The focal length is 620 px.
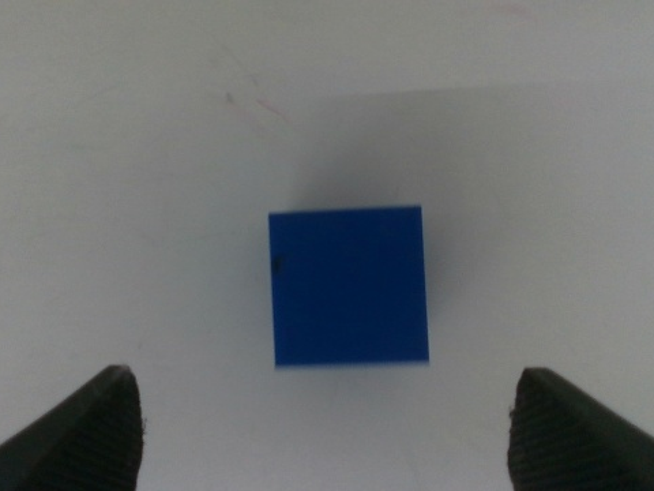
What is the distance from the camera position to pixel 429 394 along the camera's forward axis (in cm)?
24.7

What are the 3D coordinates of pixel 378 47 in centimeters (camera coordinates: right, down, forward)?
(2.0, -7.9, 24.8)

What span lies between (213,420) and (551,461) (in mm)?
171

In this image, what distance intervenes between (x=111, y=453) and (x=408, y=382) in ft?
0.537

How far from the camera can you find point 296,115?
0.816ft

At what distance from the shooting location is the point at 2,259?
25.0 cm

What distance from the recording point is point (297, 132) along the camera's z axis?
24.9cm

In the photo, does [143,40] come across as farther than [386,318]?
Yes

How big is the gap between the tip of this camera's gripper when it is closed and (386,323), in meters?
0.084

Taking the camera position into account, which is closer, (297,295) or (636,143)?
(297,295)

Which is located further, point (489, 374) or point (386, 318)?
point (489, 374)

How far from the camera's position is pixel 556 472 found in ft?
0.336

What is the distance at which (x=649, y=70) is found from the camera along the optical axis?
0.813ft

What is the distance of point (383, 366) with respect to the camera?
0.249 metres

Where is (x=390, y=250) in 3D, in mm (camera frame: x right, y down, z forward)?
(20, 2, 201)

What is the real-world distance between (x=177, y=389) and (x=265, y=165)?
0.321 ft

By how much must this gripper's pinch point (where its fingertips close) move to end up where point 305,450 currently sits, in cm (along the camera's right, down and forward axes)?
(-0.9, 5.1, 13.0)

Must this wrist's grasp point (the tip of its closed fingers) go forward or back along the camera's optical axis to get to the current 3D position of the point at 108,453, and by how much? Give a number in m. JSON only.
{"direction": "back", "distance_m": 0.020}

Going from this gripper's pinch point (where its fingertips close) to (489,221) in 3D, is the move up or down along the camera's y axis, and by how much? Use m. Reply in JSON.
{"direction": "up", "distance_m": 0.041}

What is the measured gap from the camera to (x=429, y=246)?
24.8 cm

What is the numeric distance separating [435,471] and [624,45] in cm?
18.2

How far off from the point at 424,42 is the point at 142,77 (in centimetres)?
11.5

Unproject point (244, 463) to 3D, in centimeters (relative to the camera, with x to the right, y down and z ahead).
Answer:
(-3.3, 8.8, 24.9)

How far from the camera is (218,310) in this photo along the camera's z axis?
0.250 m

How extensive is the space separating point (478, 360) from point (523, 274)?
3.8cm
